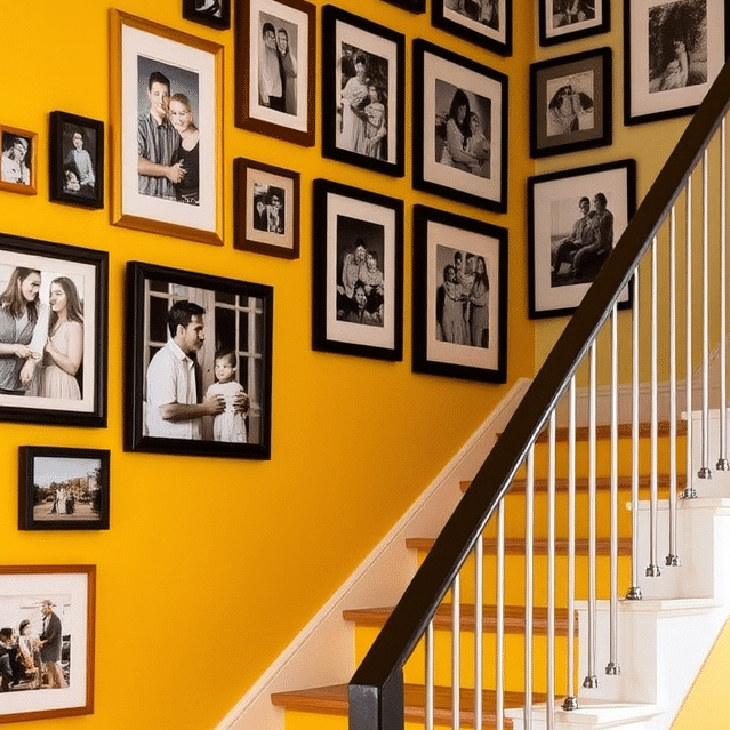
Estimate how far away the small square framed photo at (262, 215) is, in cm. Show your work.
Endpoints: (266, 165), (266, 254)
Actual size ≈ 24.8 cm
Size in pixels = 254 - 165 = 89 px
Focal length ≈ 1440 px
Depth = focal length * actual size / size in pixels = 1440 * 24.8 / 89 = 401.3 cm
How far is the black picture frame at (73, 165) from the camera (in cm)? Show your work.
Endpoints: (76, 115), (76, 205)
Actual size ≈ 21.7 cm
Size in pixels = 205 - 115 = 90 px
Depth = focal length * actual size / size in pixels = 1440 * 21.7 / 90 = 347.2 cm
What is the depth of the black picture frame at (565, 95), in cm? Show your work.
Endpoints: (571, 54), (571, 151)
Actual size ≈ 33.9 cm
Size in pixels = 151 - 54 = 97 px
Depth = focal length * actual size / size in pixels = 1440 * 33.9 / 97 = 503.3 cm
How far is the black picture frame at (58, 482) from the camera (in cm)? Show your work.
Endpoints: (18, 488), (109, 488)
Actual size ≈ 21.6 cm
Size in pixels = 109 - 18 = 91 px
Depth = focal length * actual size / size in pixels = 1440 * 21.6 / 91 = 341.8 cm
